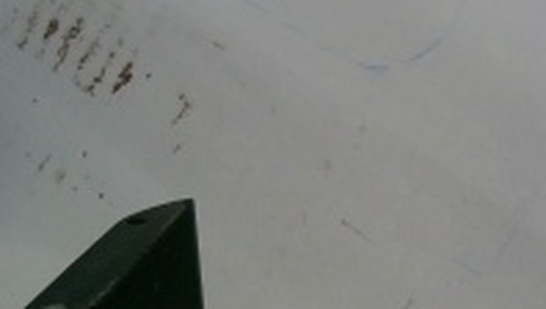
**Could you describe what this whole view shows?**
A pale, greyish-white surface fills most of the view, with brown speckled marks at the upper left and faint bluish lines near the top. A dark, angular piece, probably part of the gripper, juts in from the bottom edge.

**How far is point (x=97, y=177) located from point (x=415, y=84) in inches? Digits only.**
6.0

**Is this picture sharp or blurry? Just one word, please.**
Blurry

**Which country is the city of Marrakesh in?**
Marrakesh is in Morocco.

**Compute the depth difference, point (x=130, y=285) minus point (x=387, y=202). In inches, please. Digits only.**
-7.1

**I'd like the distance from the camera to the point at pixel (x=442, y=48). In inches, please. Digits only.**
10.5

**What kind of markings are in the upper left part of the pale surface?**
Rows of speckled brown marks

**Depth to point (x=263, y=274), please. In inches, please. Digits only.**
10.4

